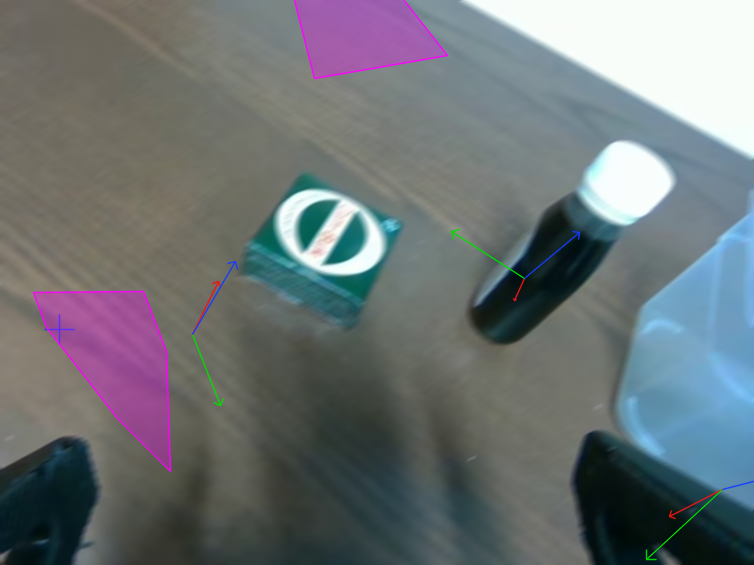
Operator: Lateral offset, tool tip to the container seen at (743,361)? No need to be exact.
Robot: Right by 174 millimetres.
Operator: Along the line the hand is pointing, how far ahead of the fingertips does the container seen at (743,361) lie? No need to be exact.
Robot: Around 102 millimetres.
